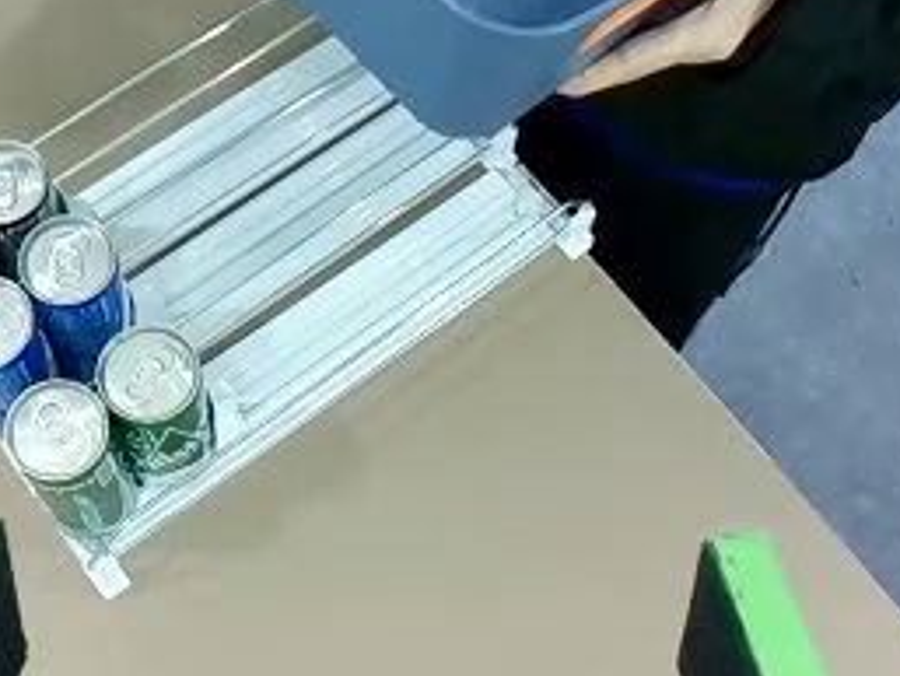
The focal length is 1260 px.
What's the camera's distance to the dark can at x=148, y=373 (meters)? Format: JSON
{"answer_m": 0.619}

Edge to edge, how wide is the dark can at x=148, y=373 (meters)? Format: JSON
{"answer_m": 0.047}

